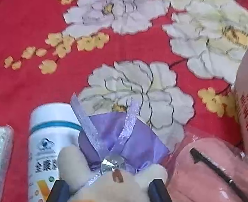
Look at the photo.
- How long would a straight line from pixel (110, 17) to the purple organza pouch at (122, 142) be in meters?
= 0.228
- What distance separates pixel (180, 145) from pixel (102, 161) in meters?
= 0.070
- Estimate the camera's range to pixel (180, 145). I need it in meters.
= 0.164
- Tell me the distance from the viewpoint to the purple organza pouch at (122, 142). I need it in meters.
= 0.129
